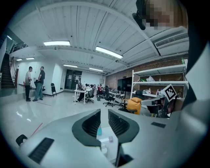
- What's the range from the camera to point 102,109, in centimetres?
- It's about 222.9cm away.
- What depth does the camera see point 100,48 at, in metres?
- 1.581m from the camera.
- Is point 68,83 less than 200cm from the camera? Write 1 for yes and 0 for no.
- 0
